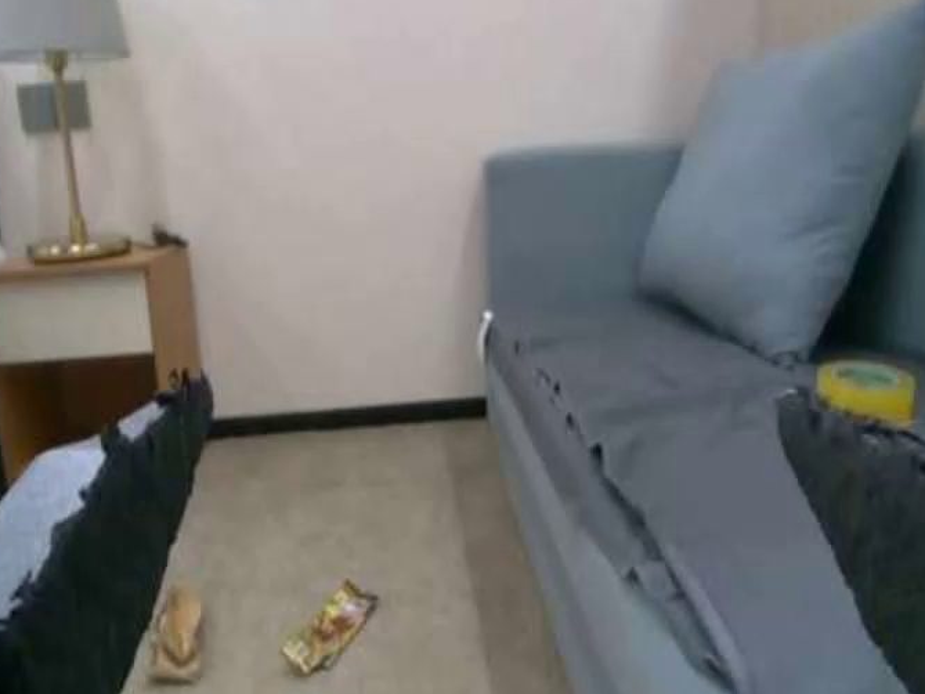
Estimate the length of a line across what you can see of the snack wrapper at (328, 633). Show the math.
Real span ≈ 19.2 cm
Edges: (293, 668), (369, 593)
Apparent span = √((369 - 293)² + (668 - 593)²) = 107 px
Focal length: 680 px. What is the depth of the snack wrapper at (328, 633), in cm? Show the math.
Distance = focal length · real span / apparent span = 680 · 19.2 / 107 = 122.0 cm
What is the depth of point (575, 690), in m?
0.96
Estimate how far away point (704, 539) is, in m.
0.66
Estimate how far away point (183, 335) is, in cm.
176.7
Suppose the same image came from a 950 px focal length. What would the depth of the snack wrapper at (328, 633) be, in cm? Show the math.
Distance = focal length · real span / apparent span = 950 · 19.2 / 107 = 170.5 cm
